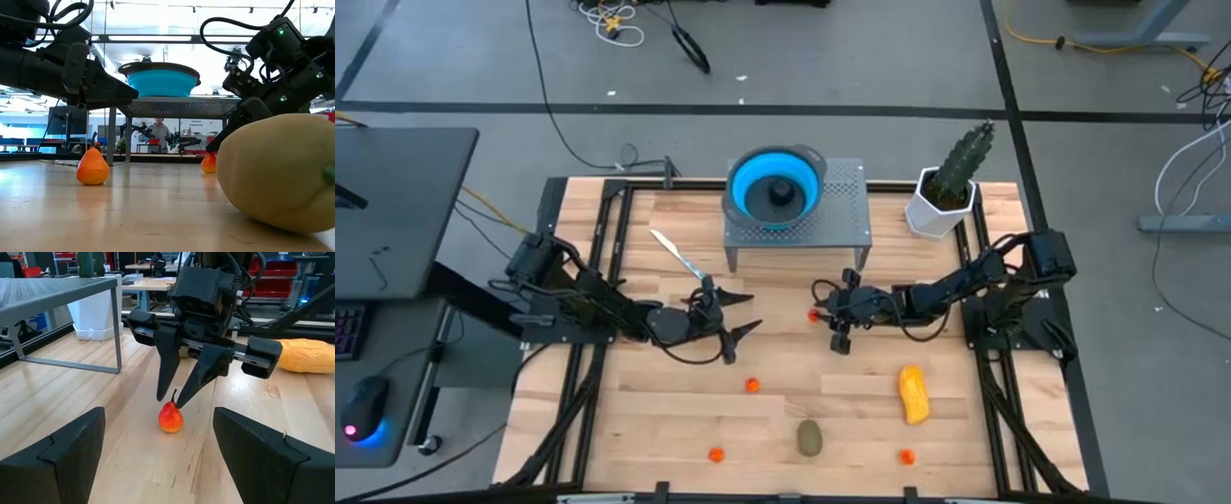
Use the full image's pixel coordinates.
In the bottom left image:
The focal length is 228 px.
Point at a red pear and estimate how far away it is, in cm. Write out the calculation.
Location: (171, 418)
Edges: (158, 414), (179, 409)
Apparent size = √((179 - 158)² + (414 - 409)²) = 22 px
Physical size ≈ 2.4 cm
Depth = focal length · physical size / apparent size = 228 · 2.4 / 22 = 24.9 cm
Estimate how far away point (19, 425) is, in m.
0.285
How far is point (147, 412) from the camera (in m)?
0.300
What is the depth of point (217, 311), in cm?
23.3
